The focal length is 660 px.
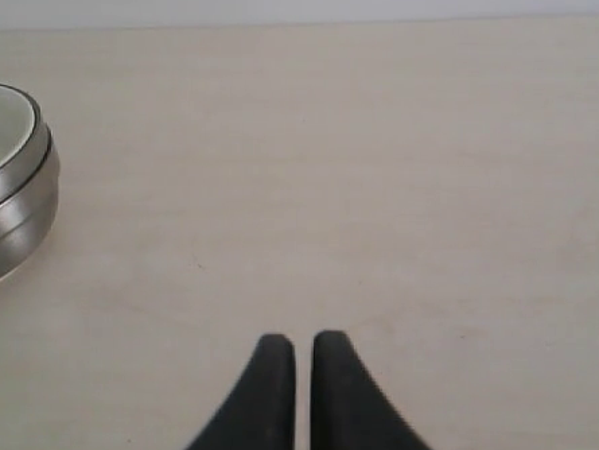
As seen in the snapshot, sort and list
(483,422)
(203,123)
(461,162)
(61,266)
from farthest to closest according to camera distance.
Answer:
(203,123) → (461,162) → (61,266) → (483,422)

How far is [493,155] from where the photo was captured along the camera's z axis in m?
0.462

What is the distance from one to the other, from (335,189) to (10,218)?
20.0 centimetres

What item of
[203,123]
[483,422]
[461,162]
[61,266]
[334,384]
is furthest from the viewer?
[203,123]

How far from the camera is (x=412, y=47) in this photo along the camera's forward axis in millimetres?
605

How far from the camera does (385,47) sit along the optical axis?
0.610 m

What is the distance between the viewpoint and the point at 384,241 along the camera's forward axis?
1.308ft

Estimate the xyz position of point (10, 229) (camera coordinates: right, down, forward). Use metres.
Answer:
(-0.155, 0.002, 0.359)

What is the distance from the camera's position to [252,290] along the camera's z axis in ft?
1.231

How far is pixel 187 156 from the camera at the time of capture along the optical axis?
48.7cm

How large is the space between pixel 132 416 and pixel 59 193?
0.203 m

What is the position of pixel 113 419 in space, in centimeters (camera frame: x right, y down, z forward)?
(-8.7, 9.1, 31.6)

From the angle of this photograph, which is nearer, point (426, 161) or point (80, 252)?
point (80, 252)

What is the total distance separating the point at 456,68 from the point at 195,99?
22.5 cm

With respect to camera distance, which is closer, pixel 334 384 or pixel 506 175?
pixel 334 384

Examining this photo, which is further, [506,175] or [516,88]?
[516,88]

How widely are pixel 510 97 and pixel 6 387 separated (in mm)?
407

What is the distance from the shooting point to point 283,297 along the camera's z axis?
1.210 feet

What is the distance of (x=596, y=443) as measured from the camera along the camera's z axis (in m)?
0.290

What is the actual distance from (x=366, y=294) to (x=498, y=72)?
0.285m

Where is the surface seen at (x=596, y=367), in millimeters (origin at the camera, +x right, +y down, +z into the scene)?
(142, 68, 320)

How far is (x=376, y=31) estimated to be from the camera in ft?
2.103

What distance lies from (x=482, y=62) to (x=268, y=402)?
533mm
